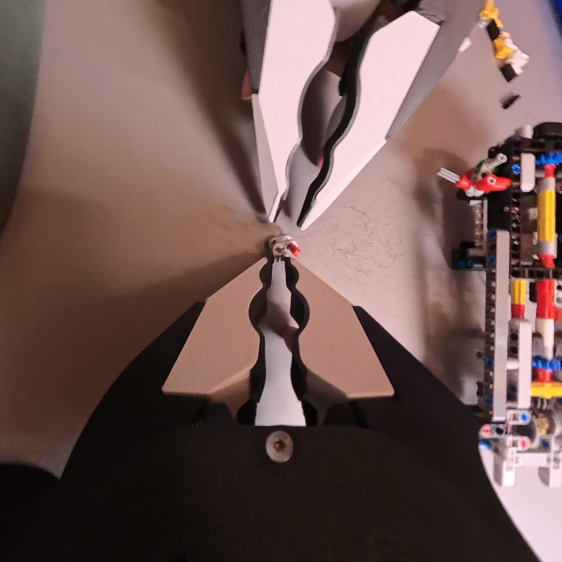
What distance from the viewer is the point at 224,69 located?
15.8 centimetres

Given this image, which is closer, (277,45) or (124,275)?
(277,45)

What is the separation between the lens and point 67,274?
5.02 inches

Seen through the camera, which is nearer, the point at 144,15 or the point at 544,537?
the point at 144,15

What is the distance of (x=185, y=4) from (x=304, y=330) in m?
0.223

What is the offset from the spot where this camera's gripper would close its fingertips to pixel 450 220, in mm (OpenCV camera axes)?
(141, -36, 44)

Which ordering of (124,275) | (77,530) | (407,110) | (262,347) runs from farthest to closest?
(124,275) > (407,110) > (262,347) > (77,530)

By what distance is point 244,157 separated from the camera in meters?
0.157

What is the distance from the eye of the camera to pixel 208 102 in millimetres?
154

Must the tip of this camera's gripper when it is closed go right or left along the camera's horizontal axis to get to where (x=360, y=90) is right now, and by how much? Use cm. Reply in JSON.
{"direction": "right", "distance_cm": 3.5}

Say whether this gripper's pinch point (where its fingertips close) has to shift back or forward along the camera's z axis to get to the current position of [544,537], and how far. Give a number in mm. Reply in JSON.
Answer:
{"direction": "forward", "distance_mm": 42}

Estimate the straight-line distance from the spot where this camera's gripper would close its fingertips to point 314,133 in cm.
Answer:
9.7

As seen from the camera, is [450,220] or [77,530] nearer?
[77,530]

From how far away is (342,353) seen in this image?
0.075 m

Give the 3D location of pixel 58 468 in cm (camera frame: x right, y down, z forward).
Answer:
(-11.3, 9.6, 12.0)

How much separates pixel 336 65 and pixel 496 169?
0.404 ft

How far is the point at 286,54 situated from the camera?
9.5cm

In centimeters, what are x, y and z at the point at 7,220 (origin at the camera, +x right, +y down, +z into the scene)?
(-14.2, -3.1, 12.3)

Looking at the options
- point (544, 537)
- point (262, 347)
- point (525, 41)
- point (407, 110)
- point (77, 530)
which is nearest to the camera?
point (77, 530)

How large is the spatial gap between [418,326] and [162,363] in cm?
17.8

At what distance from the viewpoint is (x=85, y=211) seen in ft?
0.432

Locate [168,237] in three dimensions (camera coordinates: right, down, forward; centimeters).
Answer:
(-6.7, -2.6, 14.2)

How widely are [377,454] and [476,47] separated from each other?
0.346 meters

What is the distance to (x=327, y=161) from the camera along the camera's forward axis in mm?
125

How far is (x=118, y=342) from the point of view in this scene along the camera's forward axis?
131mm

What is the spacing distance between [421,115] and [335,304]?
20.3 cm
